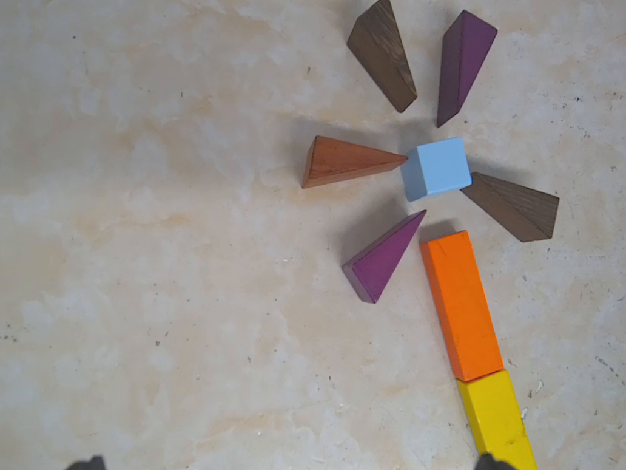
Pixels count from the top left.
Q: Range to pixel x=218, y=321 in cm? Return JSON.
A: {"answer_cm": 25.6}
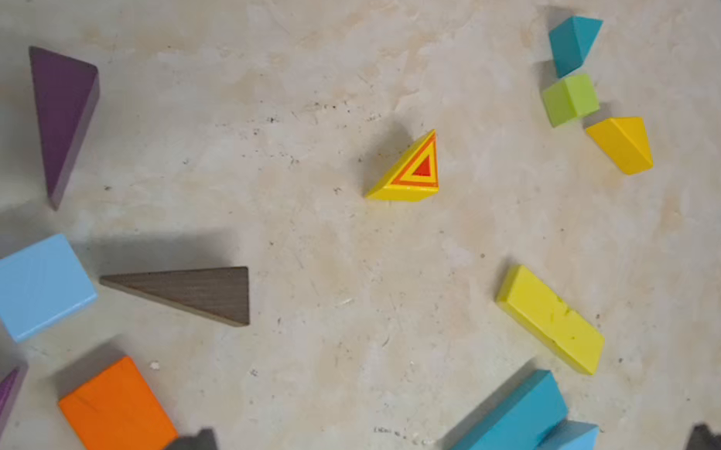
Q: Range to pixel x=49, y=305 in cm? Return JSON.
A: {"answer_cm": 22.8}
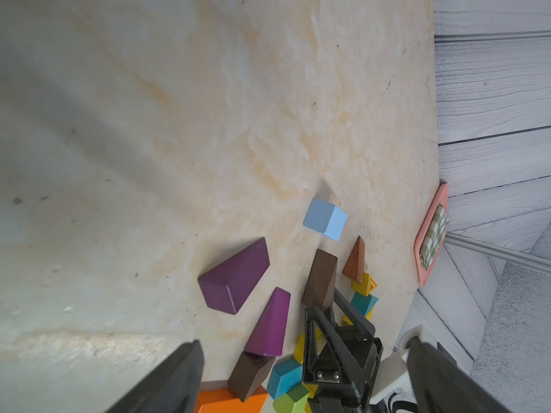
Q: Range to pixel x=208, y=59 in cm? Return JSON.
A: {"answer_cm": 14.6}
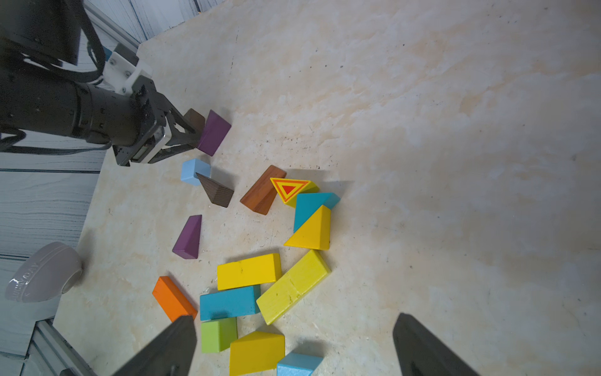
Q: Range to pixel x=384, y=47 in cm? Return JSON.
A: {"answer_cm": 24.5}
